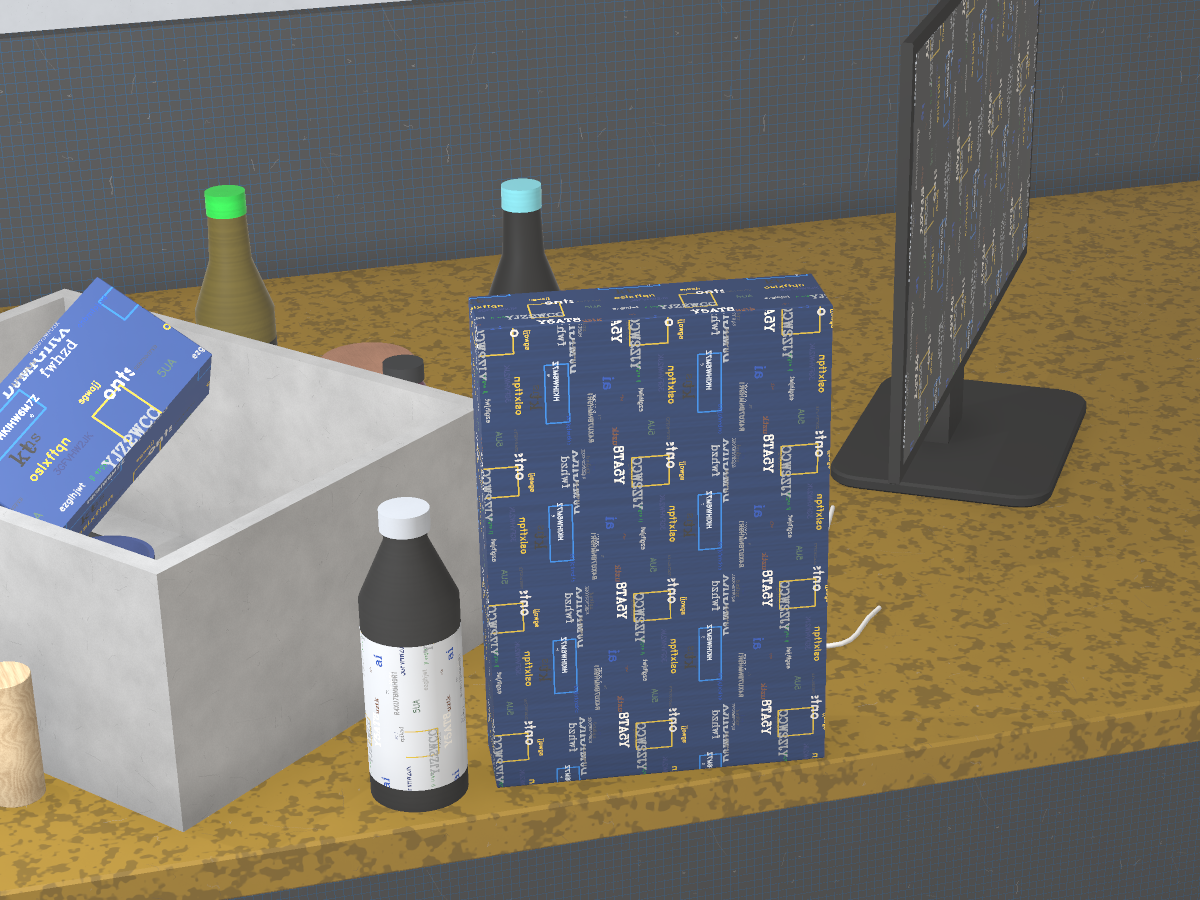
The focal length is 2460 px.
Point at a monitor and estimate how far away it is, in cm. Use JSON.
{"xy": [961, 272], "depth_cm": 183.8}
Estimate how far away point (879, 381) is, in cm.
207.2
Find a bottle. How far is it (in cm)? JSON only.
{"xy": [412, 667], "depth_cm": 142.8}
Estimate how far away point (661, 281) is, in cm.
231.0
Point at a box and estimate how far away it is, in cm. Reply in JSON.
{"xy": [653, 525], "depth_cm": 143.4}
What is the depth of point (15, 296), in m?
2.28
